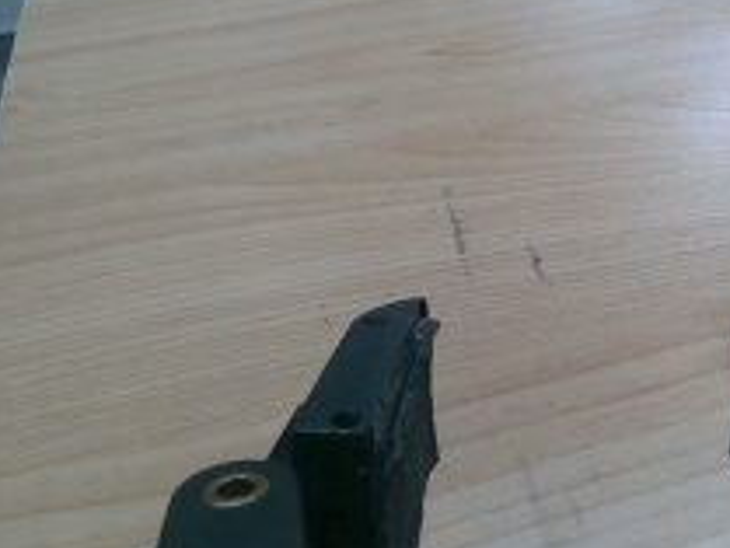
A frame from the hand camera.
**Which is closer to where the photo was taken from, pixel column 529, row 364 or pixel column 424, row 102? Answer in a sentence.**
Between pixel column 529, row 364 and pixel column 424, row 102, the lens is nearest to pixel column 529, row 364.

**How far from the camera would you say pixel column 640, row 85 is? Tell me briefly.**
The depth of pixel column 640, row 85 is 273 mm.

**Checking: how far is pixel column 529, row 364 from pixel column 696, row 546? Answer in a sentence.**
Taking depth into account, pixel column 529, row 364 and pixel column 696, row 546 are 63 mm apart.

